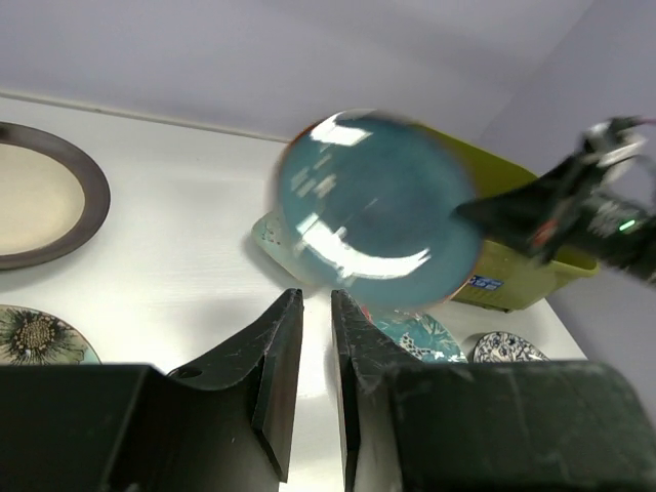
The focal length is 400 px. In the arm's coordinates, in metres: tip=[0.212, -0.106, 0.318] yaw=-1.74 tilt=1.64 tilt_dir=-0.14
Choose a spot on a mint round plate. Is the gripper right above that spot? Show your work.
Mint round plate: pixel (35, 338)
Where the gripper would land: (177, 488)
Error right in the picture ≈ -0.158 m
Error up in the picture ≈ 0.107 m
Picture right, in the arm's axes = (cos(yaw), sin(yaw)) = (cos(-1.74), sin(-1.74)) = (-0.168, -0.986)
Picture up, in the arm's axes = (-sin(yaw), cos(yaw)) = (0.986, -0.168)
Move = error right · picture right + error up · picture up = -0.158 · (-0.168, -0.986) + 0.107 · (0.986, -0.168) = (0.132, 0.138) m
New position = tip + move = (0.212, -0.106) + (0.132, 0.138) = (0.344, 0.032) m
Length of the move = √(0.132² + 0.138²) = 0.191 m
Lined up (within 0.02 m)? 0.191 ≥ 0.02, so no
